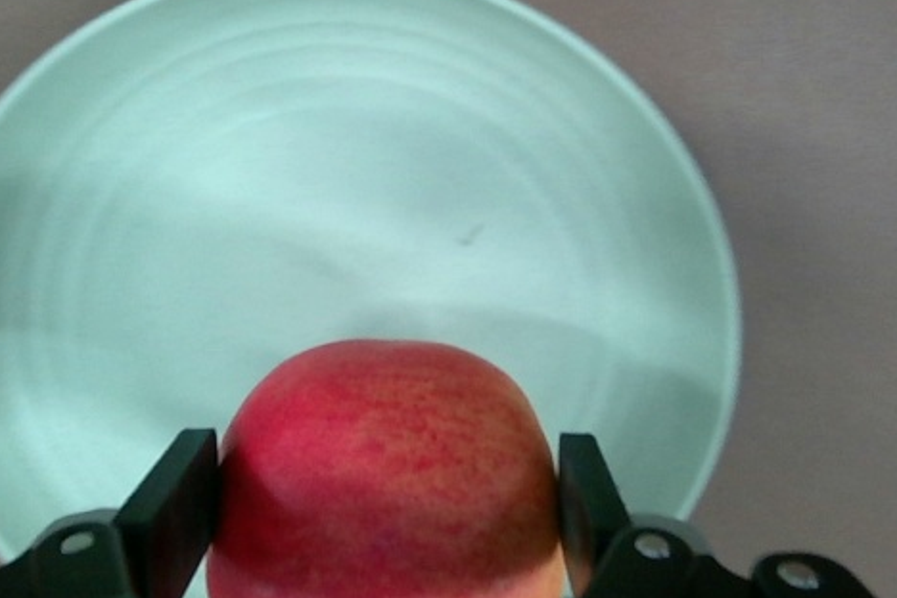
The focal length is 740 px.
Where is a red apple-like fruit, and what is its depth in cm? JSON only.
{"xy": [388, 476], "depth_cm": 13.0}
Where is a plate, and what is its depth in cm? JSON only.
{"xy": [276, 160], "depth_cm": 21.1}
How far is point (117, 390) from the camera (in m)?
0.224
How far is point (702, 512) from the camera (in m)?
0.253
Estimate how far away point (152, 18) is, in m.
0.181
